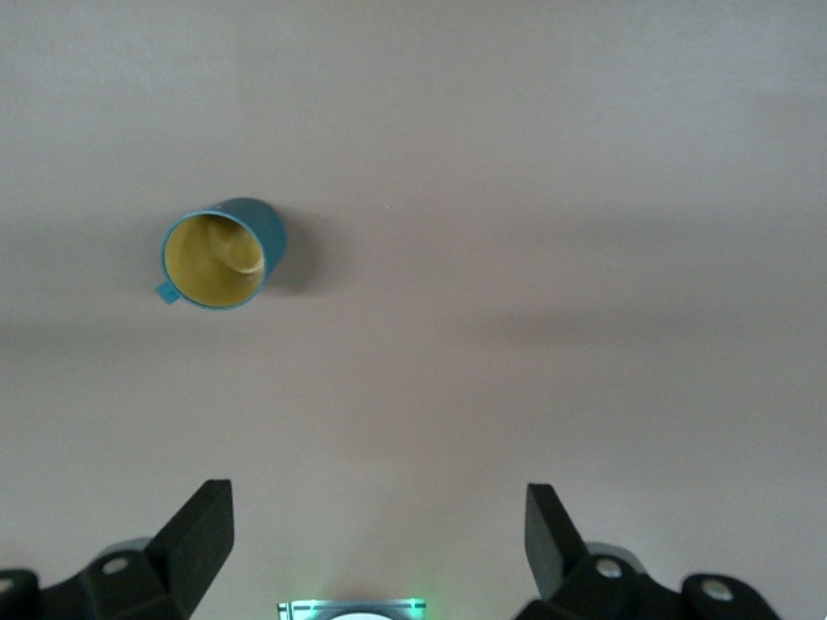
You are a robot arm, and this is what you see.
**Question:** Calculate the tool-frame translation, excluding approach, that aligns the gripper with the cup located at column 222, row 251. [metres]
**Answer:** You'd go 0.176 meters left and 0.081 meters up.

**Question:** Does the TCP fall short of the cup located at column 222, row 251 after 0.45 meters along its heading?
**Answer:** No.

